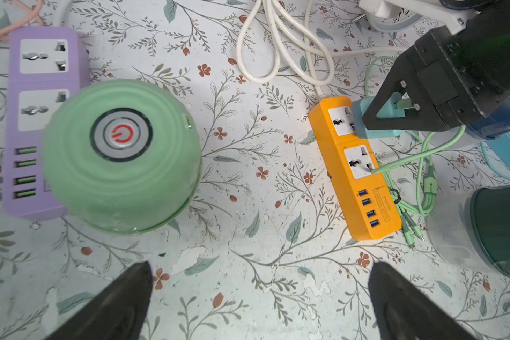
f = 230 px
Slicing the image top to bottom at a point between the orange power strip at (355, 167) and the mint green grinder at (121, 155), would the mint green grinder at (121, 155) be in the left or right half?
left

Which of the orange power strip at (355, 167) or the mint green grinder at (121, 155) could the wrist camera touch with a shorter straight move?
the mint green grinder

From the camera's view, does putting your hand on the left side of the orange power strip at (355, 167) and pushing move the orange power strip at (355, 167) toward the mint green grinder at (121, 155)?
no

